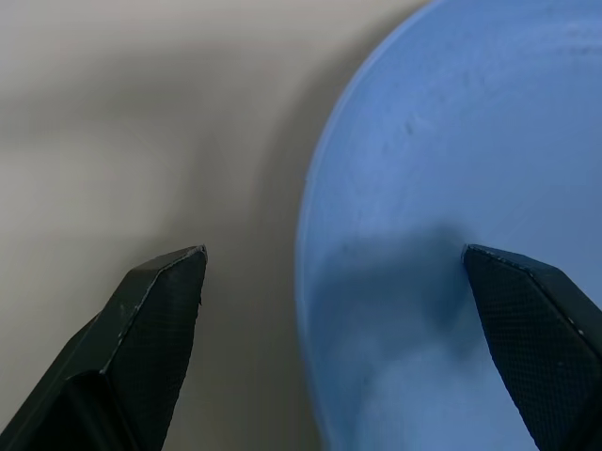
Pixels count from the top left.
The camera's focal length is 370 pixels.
> Pixel <352, 347> is how far from the camera? Roughly is fine.
Roughly 93 millimeters.
> Pixel <136, 344> is how far from the camera? Roughly is fine.
Roughly 64 millimeters.
> Pixel <397, 150> is how far from the camera? Roughly is fine.
Roughly 106 millimeters.
> Pixel <293, 105> is how far from the camera? Roughly is fine.
Roughly 111 millimeters.
> Pixel <493, 349> is how far from the camera? Roughly is fine.
Roughly 87 millimeters.
